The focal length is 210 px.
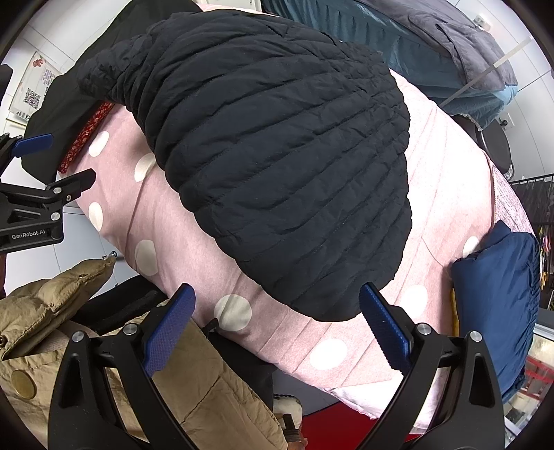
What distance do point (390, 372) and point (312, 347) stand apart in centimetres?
19.2

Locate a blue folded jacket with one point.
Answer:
(495, 305)

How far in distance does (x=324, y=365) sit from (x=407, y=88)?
0.602 metres

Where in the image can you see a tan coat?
(43,375)

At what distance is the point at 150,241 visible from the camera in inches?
12.77

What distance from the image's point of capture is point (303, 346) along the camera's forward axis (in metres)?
0.313

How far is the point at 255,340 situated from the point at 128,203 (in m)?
0.342

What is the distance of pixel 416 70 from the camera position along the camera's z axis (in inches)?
19.98

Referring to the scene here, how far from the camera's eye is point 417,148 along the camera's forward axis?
32.6 centimetres

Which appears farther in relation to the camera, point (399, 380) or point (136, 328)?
point (399, 380)

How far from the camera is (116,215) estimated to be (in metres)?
0.339

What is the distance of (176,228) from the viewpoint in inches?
12.65

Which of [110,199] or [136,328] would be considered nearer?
[136,328]

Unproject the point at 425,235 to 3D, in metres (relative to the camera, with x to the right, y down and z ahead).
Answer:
(0.269, 0.016, 0.315)

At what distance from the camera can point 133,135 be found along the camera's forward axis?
34.7cm

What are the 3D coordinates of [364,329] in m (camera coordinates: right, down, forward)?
(0.150, 0.175, 0.310)

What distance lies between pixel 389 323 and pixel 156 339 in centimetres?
9.5

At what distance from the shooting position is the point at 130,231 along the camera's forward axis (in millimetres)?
330
